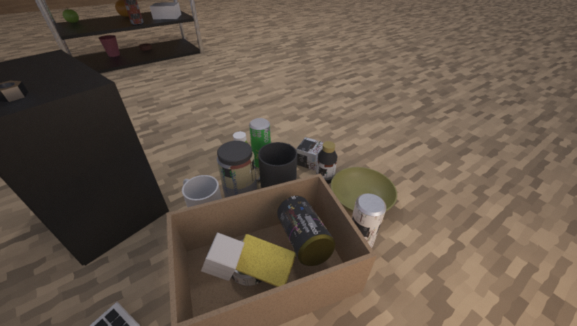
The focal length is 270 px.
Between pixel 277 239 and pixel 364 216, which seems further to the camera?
pixel 277 239

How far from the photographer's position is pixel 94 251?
53.2 centimetres

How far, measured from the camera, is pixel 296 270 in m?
0.52

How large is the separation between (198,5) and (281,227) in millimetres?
2555

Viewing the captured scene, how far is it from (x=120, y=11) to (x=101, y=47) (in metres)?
0.32

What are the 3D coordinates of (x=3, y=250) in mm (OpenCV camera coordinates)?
(-581, 178, 555)

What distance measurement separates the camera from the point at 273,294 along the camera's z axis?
37.3cm

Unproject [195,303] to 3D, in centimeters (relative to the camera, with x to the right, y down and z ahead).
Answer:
(-16.2, 24.5, 47.5)

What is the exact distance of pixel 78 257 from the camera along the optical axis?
512 millimetres

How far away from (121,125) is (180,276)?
0.27 meters

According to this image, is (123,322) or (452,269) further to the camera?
(452,269)

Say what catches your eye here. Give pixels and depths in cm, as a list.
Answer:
- box (308, 153): 72.0 cm
- bottle (326, 161): 66.0 cm
- mug (277, 157): 69.1 cm
- sponge (265, 261): 45.5 cm

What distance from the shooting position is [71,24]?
4.110ft

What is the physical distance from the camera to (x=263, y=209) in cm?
55.6

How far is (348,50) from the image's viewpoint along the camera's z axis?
152.8 cm

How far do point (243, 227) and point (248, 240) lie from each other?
0.343 ft

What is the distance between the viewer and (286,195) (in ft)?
1.82

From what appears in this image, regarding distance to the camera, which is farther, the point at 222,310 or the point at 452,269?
the point at 452,269
